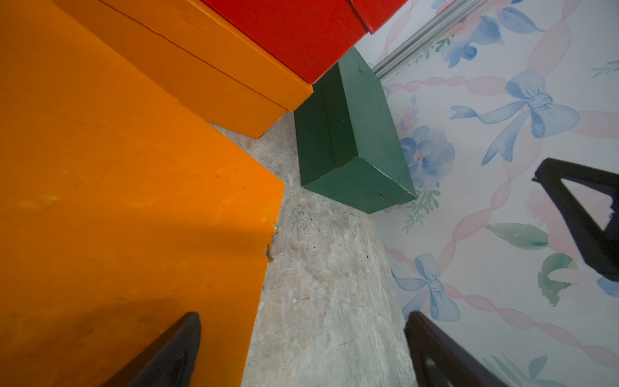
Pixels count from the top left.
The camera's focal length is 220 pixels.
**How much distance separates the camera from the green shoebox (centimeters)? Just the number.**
33.7

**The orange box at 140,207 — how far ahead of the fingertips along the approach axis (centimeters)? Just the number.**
2.5

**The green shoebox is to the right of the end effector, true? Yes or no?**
Yes

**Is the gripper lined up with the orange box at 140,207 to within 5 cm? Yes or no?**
No

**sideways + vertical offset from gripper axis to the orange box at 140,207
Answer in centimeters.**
left 7.6, up 3.9

